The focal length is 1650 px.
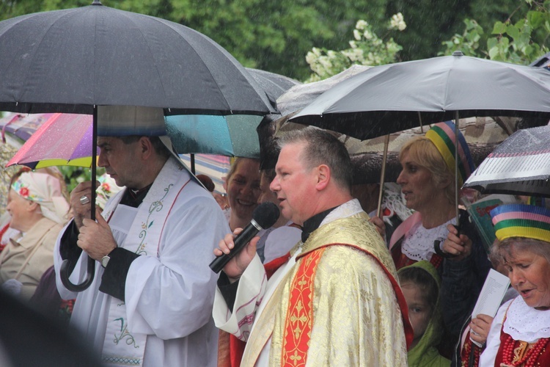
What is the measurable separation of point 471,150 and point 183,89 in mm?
3682

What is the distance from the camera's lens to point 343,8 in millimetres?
31469

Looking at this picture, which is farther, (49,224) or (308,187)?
(49,224)

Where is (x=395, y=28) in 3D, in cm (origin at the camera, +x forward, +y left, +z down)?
(2778, -204, -261)

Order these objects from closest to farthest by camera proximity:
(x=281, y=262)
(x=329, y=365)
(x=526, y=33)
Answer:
(x=329, y=365)
(x=281, y=262)
(x=526, y=33)

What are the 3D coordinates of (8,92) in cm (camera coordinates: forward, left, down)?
(709, 115, -39)

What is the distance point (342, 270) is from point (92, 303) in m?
2.20

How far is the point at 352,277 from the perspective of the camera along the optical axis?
6.91 meters

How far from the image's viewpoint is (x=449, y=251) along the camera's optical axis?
8.93 m

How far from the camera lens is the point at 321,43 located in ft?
102

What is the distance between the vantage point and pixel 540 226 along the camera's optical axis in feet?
25.6

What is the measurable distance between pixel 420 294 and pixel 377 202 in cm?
254

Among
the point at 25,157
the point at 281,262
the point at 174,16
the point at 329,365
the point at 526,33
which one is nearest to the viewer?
the point at 329,365

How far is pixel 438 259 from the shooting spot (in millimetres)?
9937

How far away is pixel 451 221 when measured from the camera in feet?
33.1

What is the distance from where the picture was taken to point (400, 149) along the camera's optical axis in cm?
1098

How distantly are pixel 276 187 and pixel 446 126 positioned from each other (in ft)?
8.91

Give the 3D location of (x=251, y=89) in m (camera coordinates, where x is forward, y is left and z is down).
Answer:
(7.98, 0.11, -0.46)

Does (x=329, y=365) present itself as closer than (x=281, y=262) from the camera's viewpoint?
Yes

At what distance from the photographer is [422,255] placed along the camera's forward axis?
10148mm

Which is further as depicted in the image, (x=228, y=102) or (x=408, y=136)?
(x=408, y=136)

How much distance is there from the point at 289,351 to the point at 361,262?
0.49m

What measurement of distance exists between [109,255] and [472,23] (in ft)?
30.3
